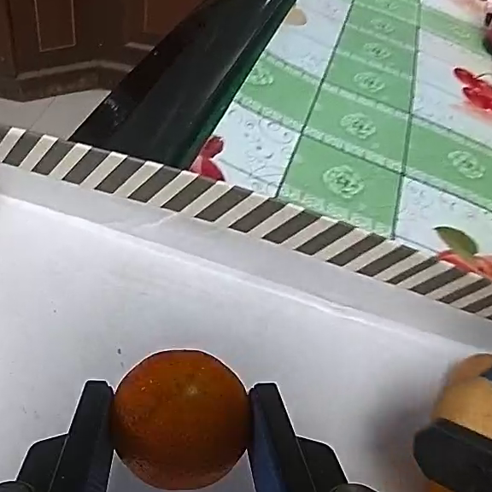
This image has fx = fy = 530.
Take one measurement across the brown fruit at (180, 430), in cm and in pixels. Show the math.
Real size ≈ 3.2 cm
Edge pixels: (180, 349), (180, 489)
Size in the image = 489 - 349 = 140 px
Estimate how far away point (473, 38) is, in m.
0.378
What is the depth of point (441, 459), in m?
0.116
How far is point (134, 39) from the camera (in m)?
1.348
